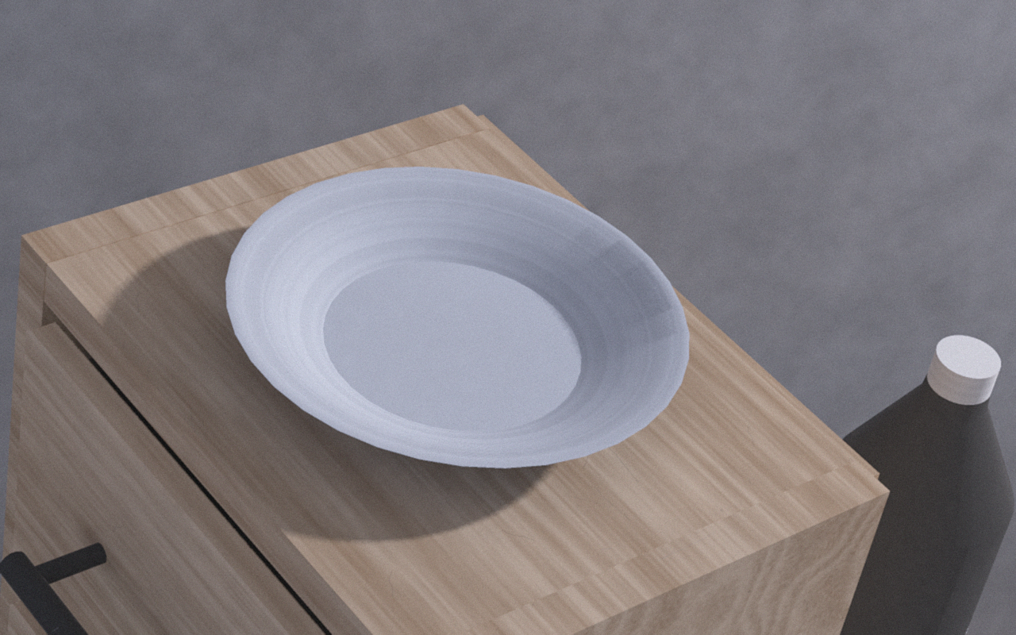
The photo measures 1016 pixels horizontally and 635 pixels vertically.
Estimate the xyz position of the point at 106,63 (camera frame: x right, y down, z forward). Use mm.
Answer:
(-208, -132, 1349)

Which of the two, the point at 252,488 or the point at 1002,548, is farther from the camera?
the point at 1002,548

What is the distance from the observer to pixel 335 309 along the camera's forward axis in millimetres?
923

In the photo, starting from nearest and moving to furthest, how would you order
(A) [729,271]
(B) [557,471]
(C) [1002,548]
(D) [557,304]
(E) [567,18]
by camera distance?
(B) [557,471] < (D) [557,304] < (E) [567,18] < (A) [729,271] < (C) [1002,548]

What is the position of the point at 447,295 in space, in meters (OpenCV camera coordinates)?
(-0.022, -0.008, 0.939)

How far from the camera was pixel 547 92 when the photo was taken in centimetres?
145.1

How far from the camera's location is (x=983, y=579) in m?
1.228

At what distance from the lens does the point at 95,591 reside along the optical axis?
941mm

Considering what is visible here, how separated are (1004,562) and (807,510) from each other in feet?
3.334

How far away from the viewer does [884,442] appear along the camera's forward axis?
3.931 feet

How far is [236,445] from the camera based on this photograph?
34.08 inches

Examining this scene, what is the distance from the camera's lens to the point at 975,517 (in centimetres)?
119.4

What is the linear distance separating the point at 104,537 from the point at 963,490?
0.441m

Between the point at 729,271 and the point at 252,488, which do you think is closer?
the point at 252,488

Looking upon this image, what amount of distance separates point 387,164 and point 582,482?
0.182 metres

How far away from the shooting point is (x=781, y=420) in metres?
0.922

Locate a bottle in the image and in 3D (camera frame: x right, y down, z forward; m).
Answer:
(934, 499), at (0.195, 0.083, 1.187)

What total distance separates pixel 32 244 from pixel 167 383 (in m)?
0.086
